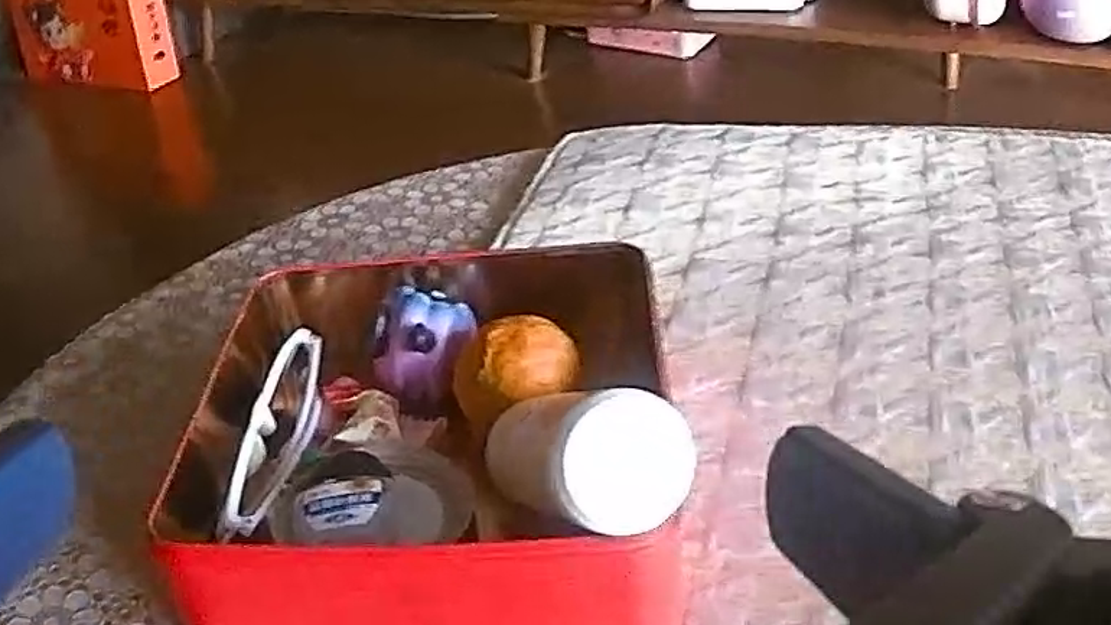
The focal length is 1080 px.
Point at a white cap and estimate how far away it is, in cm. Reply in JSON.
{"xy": [592, 462], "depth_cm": 30.8}
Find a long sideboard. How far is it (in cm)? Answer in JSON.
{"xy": [892, 23], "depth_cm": 168.6}
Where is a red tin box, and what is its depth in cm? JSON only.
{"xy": [419, 599], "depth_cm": 33.3}
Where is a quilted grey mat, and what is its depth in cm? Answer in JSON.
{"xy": [1025, 296], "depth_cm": 48.0}
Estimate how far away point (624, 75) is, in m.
2.042
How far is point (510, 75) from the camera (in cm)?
213.3
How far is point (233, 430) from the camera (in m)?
0.434
